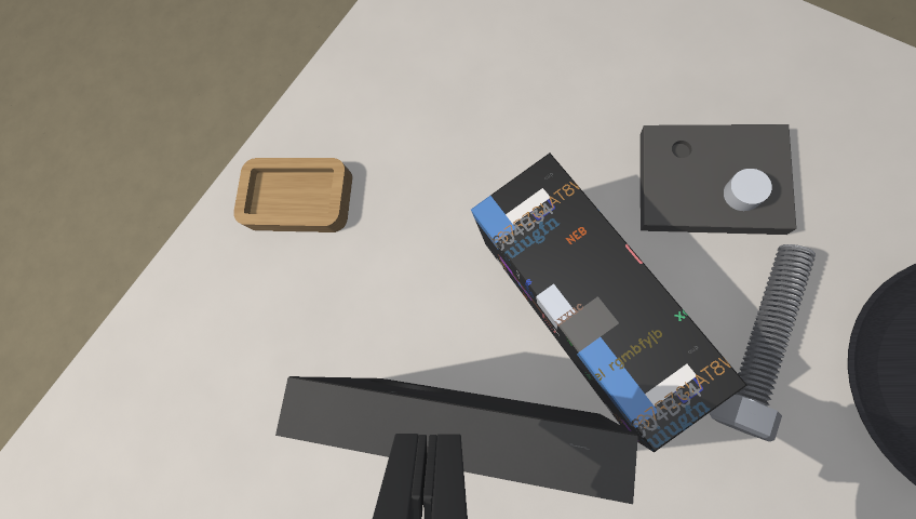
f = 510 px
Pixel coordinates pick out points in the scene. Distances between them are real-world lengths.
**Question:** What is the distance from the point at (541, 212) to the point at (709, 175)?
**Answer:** 13.1 cm

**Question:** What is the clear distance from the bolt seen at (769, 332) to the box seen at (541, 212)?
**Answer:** 0.5 cm

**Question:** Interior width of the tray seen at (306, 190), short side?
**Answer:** 3.6 cm

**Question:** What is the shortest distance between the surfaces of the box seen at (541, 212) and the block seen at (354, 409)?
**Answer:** 0.6 cm

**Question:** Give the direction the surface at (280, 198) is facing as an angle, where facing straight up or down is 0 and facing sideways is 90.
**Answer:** 0 degrees

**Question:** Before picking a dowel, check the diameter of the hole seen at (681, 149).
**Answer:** 1.2 cm

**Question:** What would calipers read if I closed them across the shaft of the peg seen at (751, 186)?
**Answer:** 2.3 cm

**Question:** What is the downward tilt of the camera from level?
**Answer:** 74 degrees

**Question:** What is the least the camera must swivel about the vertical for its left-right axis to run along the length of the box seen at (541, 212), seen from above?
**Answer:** 55 degrees

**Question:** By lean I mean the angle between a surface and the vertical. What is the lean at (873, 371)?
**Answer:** 77 degrees

